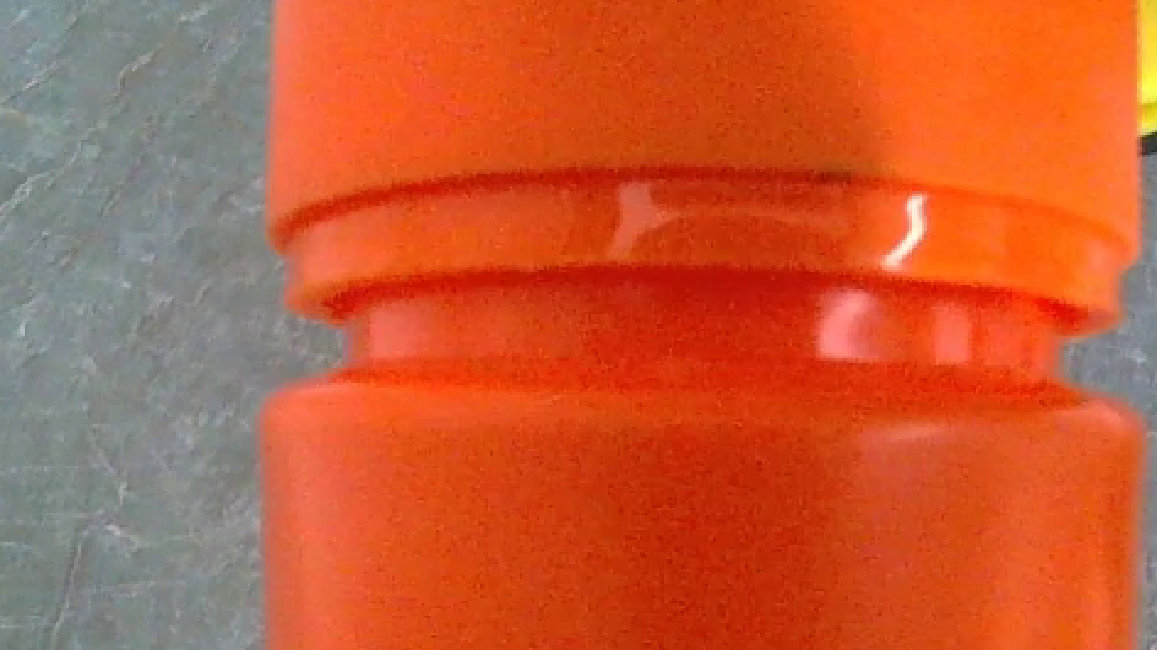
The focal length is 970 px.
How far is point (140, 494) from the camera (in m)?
0.295
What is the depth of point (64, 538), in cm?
28.6
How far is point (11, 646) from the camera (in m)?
0.271
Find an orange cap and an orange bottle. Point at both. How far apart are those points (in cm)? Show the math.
Orange cap: pixel (922, 28), depth ≈ 4.8 cm
Orange bottle: pixel (704, 516), depth ≈ 4.6 cm
Offset in the image plane ≈ 2.7 cm
Depth offset = 4.8 - 4.6 = 0.2 cm
Straight-line distance = sqrt(offset in the image plane^2 + depth offset^2) = sqrt(2.7^2 + 0.2^2) = 2.7 cm
